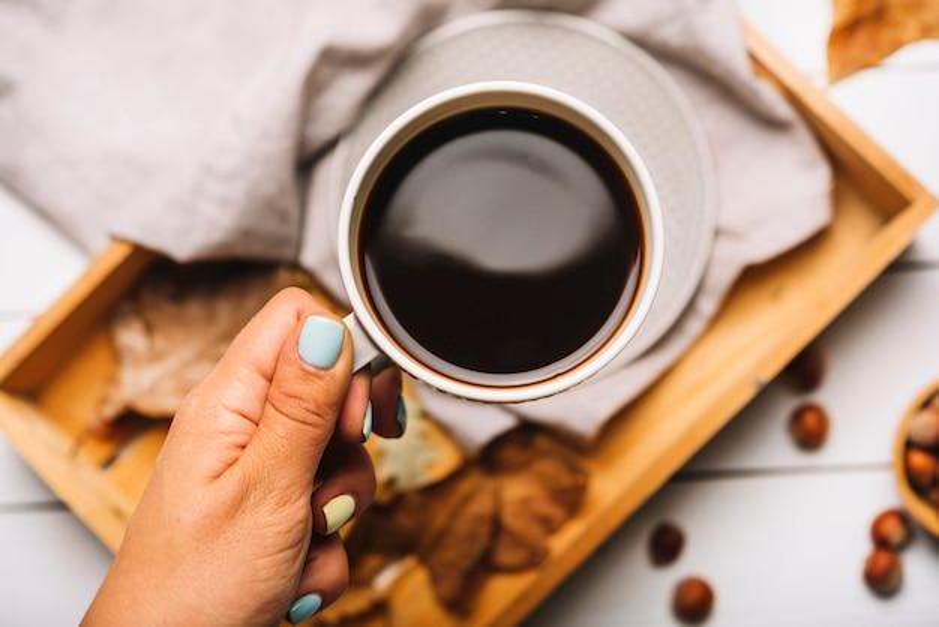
Does a 4.4 centimeters opening suffice to grasp the cup of coffee at pixel (500,243) across its width?
no
The white ceramic cup at pixel (389,333) — how wide is it in reality? Roughly is fine.
9 centimeters
Q: distance between the white saucer at pixel (591,83) and the cup of coffee at pixel (500,243)? Roughly is fine.
9 centimeters
How far is the dried leaf at pixel (182,330) from the white ceramic cup at pixel (389,333)? Roughly is fine.
13 centimeters
Report the depth value at the white ceramic cup at pixel (389,333). Roughly is fine.
35 centimeters
